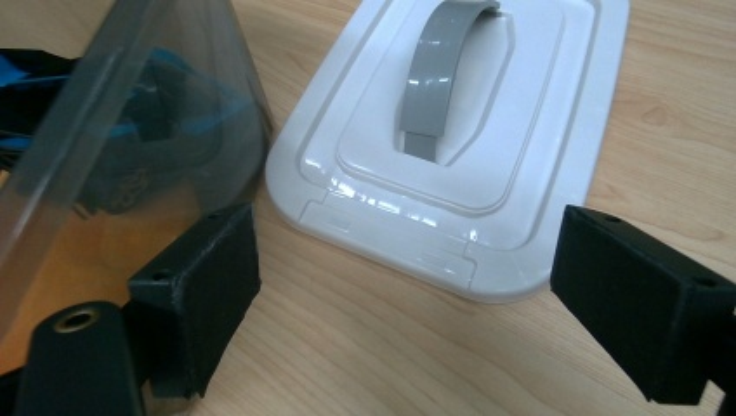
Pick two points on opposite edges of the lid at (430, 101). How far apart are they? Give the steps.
Actual size ≈ 17.1 cm
Endpoints: (326, 59), (593, 168)
Size in the image = sqrt((593 - 326)^2 + (168 - 59)^2) = 288 px
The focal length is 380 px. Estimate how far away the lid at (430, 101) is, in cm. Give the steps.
Depth = focal length * actual size / size in the image = 380 * 17.1 / 288 = 22.6 cm
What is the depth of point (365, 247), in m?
0.19
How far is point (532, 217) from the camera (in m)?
0.19
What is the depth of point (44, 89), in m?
0.13
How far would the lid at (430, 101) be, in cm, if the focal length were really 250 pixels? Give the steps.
Depth = focal length * actual size / size in the image = 250 * 17.1 / 288 = 14.8 cm
